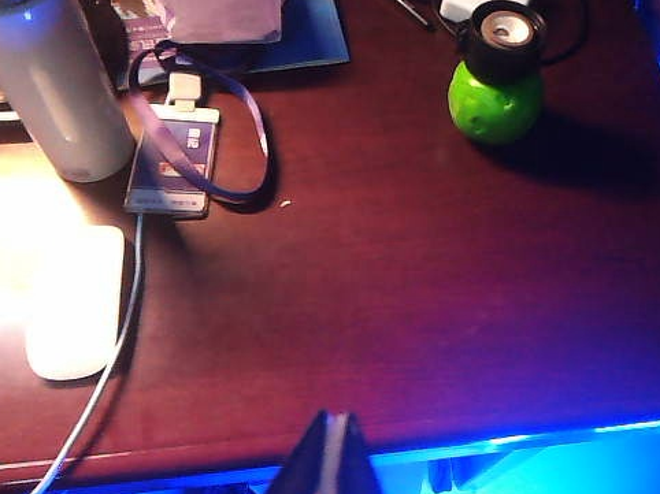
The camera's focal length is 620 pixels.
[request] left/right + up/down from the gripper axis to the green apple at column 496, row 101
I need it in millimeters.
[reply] The sideways and vertical offset from the gripper's axis to the green apple at column 496, row 101 is 87 mm to the right and 113 mm down.
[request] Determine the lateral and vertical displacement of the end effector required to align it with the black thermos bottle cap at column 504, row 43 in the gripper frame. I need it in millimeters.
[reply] Move the gripper 89 mm to the right and 63 mm down.
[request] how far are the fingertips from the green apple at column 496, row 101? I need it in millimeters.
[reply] I estimate 428 mm.
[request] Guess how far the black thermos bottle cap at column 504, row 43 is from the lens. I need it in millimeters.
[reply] Roughly 473 mm from the viewpoint.
